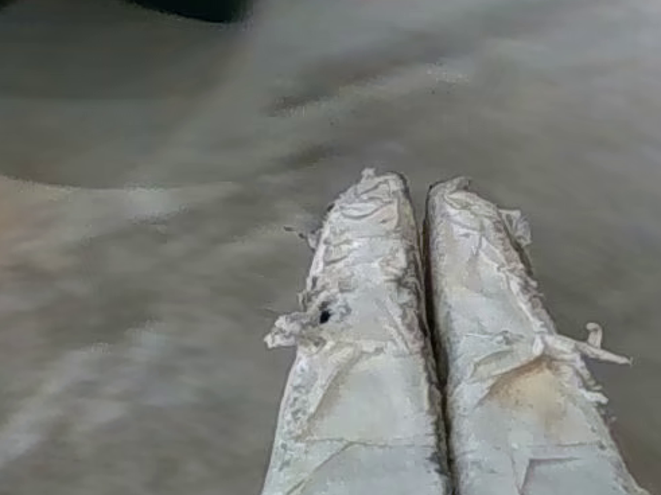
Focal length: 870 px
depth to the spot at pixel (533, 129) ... 39 in
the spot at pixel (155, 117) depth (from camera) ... 42 in
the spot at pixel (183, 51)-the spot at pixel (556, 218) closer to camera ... the spot at pixel (556, 218)
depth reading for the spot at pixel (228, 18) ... 46 in
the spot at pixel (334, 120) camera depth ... 41 in
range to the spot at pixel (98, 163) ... 40 in
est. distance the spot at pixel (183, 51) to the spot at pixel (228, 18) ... 3 in
